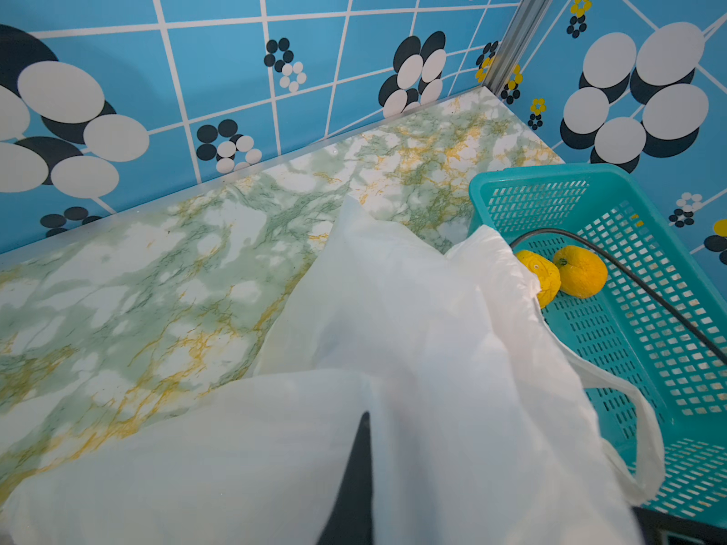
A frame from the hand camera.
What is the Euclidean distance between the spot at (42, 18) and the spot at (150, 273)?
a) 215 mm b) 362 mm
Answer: a)
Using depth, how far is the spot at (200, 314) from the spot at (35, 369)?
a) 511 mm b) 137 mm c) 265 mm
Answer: b)
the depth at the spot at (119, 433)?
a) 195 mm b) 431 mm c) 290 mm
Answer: c)
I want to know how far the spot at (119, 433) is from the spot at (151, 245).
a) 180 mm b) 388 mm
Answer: a)
